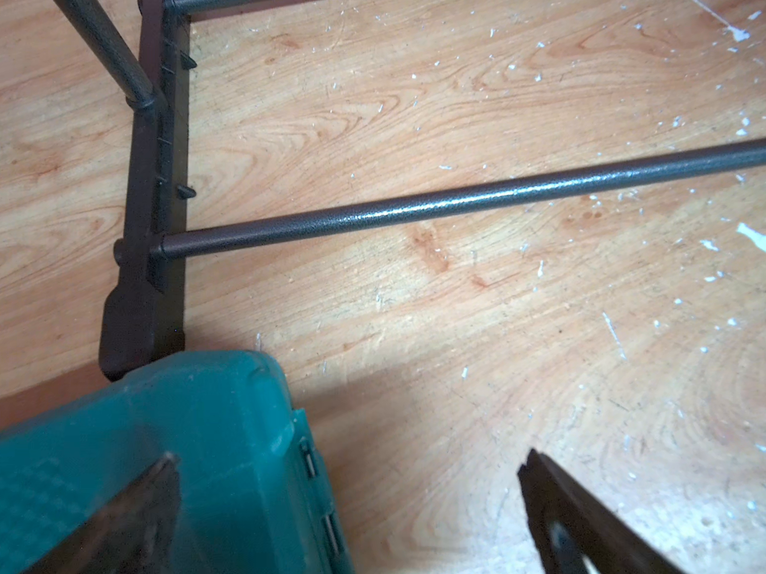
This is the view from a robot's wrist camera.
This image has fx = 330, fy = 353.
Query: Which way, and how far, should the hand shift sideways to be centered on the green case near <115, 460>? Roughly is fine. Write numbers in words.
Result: left: seven centimetres
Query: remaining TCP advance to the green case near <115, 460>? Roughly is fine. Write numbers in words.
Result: one centimetre
